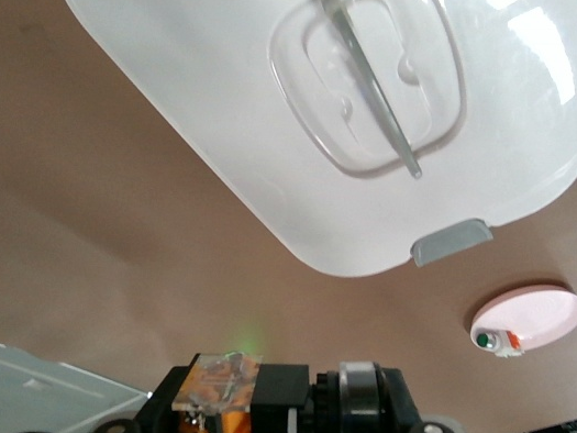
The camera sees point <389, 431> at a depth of 12.5 cm.
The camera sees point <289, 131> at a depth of 27.3 cm.
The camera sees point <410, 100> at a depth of 25.9 cm.
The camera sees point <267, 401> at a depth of 11.8 cm.
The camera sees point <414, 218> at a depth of 32.1 cm.
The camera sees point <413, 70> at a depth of 24.6 cm.
